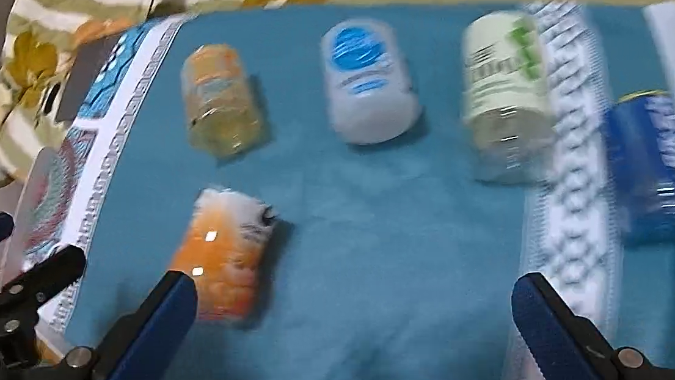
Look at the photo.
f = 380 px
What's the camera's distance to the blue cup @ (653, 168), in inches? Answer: roughly 6.7 inches
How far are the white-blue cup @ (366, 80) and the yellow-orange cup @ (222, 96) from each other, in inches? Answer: roughly 4.4 inches
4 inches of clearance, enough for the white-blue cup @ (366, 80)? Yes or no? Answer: yes
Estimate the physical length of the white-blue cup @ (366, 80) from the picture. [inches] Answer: roughly 3.7 inches
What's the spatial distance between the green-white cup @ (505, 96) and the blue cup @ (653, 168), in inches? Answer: roughly 4.2 inches
